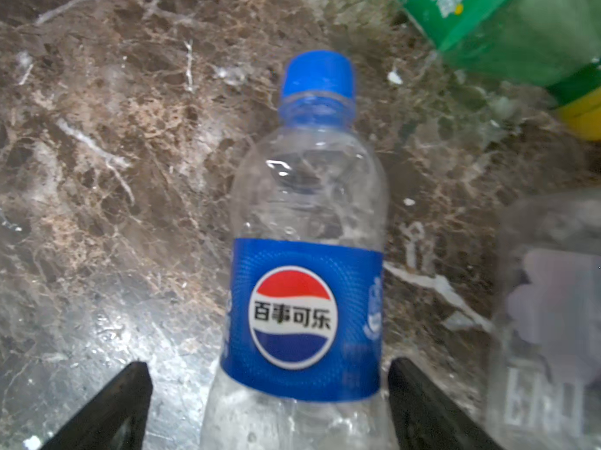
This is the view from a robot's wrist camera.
<question>Check: the point at 292,113 nearer than 200 mm to camera? Answer yes or no.</question>
<answer>yes</answer>
<question>Give me the range from the camera to the point at 334,315. Use a full sentence.</question>
<answer>Looking through the camera, the point at 334,315 is about 87 mm away.</answer>
<question>Which one is deeper in the image, the point at 425,83 or the point at 561,20? Use a full sentence.</question>
<answer>In terms of distance to the camera, between the point at 561,20 and the point at 425,83 the larger belongs to the point at 425,83.</answer>
<question>i need the depth for the point at 187,285
Use a full sentence.</question>
<answer>Along the camera's viewing axis, the point at 187,285 is 143 mm out.</answer>
<question>Say the depth of the point at 373,257. Use a full sentence.</question>
<answer>In this image, the depth of the point at 373,257 is roughly 95 mm.</answer>
<question>Tell me if the point at 12,396 is beyond 300 mm from the camera. Answer yes or no.</question>
<answer>no</answer>
